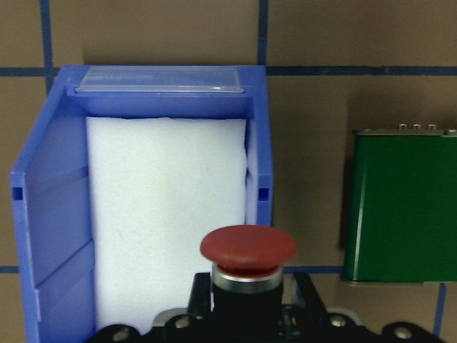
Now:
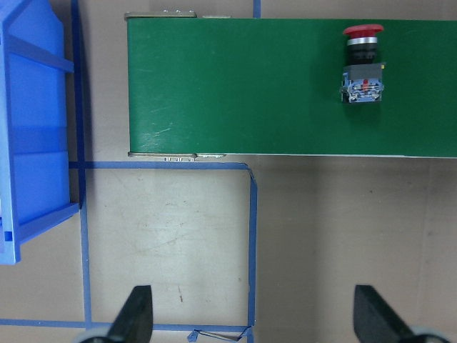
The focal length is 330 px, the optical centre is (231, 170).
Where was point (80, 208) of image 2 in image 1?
hidden
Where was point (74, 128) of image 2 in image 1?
hidden
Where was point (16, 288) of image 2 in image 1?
out of view
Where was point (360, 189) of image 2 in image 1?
out of view
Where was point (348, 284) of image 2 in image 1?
out of view
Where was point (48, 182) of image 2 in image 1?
hidden
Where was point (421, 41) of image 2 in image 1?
out of view
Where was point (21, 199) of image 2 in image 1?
out of view
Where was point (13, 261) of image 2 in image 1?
out of view
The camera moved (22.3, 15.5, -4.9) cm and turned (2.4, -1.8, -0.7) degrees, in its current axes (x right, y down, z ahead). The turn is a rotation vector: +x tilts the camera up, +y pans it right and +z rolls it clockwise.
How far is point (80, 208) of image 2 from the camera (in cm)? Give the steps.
In image 1: hidden, so can't triangulate
Depth by eye ~ 46.8 cm
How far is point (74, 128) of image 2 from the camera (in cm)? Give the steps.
In image 1: hidden, so can't triangulate
Depth by eye ~ 45.6 cm
